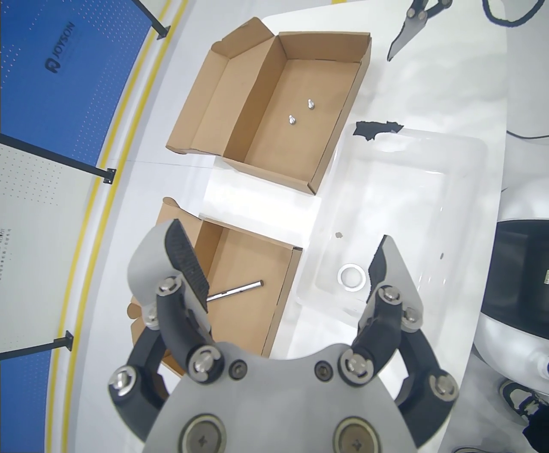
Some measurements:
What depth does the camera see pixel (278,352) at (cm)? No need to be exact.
40 centimetres

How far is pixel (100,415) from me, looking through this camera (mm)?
1212 millimetres

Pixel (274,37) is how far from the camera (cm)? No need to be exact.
46 centimetres

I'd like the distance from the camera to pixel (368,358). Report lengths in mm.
60 millimetres

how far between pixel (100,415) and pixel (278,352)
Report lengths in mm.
1715 millimetres

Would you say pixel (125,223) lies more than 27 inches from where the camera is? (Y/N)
Y

